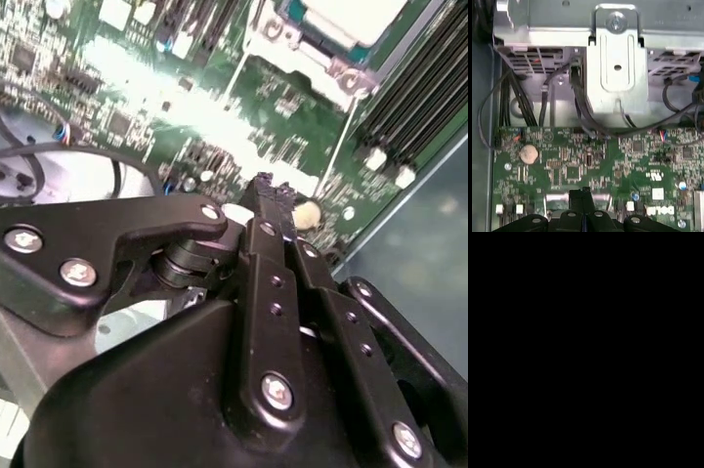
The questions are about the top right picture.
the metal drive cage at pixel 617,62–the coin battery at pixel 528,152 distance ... 5.3 inches
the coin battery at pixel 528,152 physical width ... 0.8 inches
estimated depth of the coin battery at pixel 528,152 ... 9.1 inches
